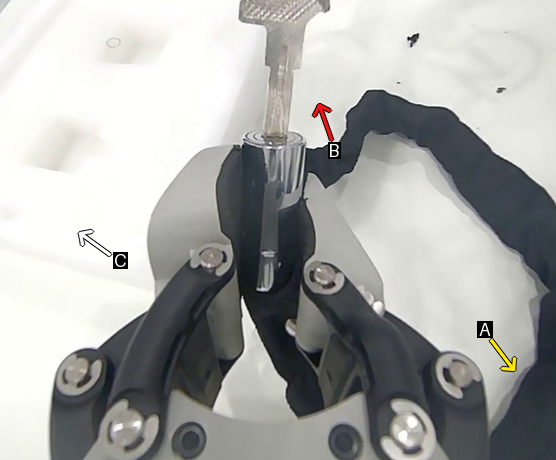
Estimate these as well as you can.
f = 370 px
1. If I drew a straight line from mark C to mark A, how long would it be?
Estimated: 212 mm.
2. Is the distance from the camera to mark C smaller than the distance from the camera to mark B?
Yes
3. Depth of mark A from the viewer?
Depth: 170 mm.
